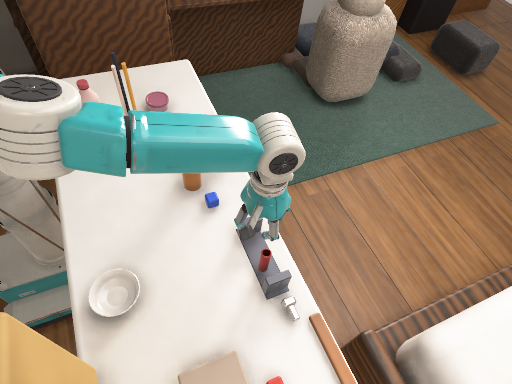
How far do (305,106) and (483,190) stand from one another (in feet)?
3.937

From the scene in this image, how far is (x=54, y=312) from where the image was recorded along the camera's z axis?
1.292m

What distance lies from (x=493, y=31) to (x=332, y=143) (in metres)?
2.423

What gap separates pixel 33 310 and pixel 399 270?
1586 mm

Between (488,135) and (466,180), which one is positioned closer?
(466,180)

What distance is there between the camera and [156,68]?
50.21 inches

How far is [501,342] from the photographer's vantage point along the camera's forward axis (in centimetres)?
99.1

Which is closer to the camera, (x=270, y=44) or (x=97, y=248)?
(x=97, y=248)

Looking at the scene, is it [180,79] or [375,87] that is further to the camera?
[375,87]

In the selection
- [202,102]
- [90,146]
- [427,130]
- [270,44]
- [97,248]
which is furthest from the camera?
[270,44]

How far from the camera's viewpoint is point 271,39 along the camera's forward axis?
241.8 cm

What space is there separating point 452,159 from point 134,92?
193.7 cm

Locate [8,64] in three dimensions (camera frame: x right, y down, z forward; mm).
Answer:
(-1592, -820, 2208)

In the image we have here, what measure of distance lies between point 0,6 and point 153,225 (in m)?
1.971

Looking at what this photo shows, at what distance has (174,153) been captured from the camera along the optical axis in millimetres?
396

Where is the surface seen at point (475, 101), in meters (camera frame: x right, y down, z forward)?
(1.638, -0.675, 2.560)

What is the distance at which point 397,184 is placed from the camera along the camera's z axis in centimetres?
200.4

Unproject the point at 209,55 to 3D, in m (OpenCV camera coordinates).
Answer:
(-0.314, -0.922, 2.318)

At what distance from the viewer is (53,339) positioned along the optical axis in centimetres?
135.7

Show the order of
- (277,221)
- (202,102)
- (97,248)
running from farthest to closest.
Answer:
(202,102) → (97,248) → (277,221)

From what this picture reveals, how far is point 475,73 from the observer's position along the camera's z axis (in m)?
2.789

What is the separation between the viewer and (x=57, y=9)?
4.113 feet

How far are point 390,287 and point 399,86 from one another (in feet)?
5.311
